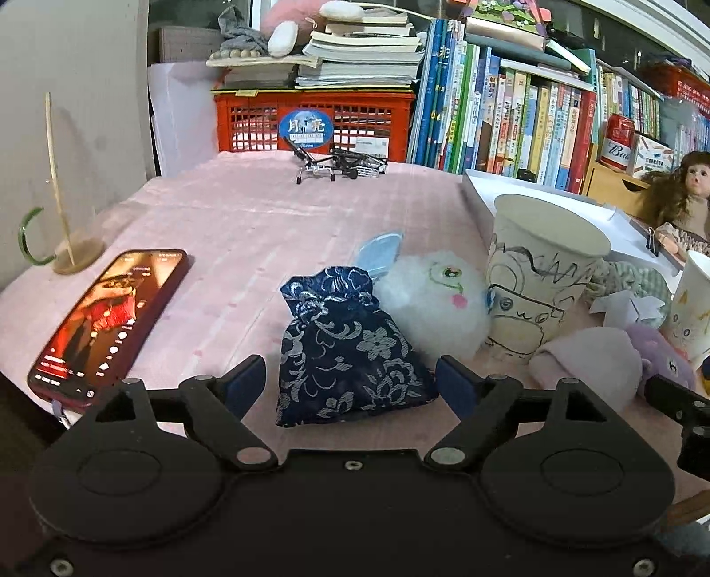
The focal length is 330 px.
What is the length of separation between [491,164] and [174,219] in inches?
22.17

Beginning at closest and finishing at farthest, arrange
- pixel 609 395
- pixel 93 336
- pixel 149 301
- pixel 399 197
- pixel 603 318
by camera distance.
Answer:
pixel 609 395 < pixel 93 336 < pixel 149 301 < pixel 603 318 < pixel 399 197

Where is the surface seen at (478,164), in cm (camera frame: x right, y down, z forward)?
(24.6, -22.6, 59.2)

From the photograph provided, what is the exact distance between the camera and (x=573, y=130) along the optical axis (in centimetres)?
50.9

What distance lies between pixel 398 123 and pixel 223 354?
495 millimetres

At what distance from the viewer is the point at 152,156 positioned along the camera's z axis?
0.454 metres

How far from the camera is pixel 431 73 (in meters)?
0.493

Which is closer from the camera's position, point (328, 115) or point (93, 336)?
point (93, 336)

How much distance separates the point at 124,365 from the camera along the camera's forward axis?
0.539ft

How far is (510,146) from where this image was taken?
564 mm

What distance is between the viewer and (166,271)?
0.774 ft

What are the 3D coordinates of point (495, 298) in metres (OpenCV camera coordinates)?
(0.083, 0.011, 0.183)

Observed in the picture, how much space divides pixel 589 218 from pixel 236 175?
585mm

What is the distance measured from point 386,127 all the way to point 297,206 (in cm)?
27.2

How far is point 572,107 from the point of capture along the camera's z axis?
48.4 cm

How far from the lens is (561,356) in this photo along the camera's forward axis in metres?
0.160

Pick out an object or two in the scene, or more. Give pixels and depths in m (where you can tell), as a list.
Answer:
- phone [106,319]: 0.185 m
- white fluffy toy [432,301]: 0.179 m
- red crate [310,124]: 0.562 m
- glass [67,248]
- dark blue flowered pouch [346,351]: 0.158 m
- scribbled paper cup [538,285]: 0.158 m

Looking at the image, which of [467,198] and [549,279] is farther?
[467,198]
